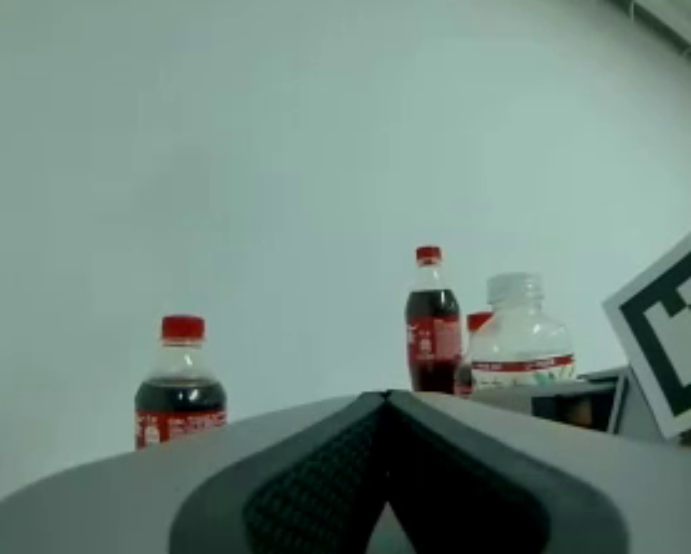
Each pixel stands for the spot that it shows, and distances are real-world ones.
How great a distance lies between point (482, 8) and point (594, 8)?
862 millimetres

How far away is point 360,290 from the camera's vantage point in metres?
0.747

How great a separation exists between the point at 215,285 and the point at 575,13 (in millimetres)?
1747

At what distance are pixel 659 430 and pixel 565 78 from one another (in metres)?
1.384

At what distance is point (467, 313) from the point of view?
81.8cm

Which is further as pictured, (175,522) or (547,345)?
(547,345)

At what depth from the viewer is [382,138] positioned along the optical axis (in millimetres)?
810

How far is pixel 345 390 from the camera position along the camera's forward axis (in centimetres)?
71.0

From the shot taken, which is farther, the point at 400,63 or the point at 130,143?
the point at 400,63

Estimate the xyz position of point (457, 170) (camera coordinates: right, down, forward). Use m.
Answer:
(0.274, -0.255, 0.866)

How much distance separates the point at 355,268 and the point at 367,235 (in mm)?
74

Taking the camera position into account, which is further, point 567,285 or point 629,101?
point 629,101

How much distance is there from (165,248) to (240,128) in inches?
10.91

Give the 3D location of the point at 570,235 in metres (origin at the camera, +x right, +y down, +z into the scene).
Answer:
(0.636, -0.100, 0.963)

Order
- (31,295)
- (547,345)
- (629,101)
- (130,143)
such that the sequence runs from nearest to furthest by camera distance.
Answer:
(547,345)
(31,295)
(130,143)
(629,101)

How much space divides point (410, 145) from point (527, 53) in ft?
2.184

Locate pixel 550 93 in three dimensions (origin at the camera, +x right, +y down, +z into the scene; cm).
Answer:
(67.4, -58.8, 103.6)

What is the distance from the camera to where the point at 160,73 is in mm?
663

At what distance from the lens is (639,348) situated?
134mm

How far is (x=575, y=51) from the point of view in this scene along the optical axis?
1140 mm

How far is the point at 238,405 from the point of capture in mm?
646

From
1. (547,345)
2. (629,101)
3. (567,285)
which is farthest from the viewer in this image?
(629,101)

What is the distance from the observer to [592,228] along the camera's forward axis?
1002mm
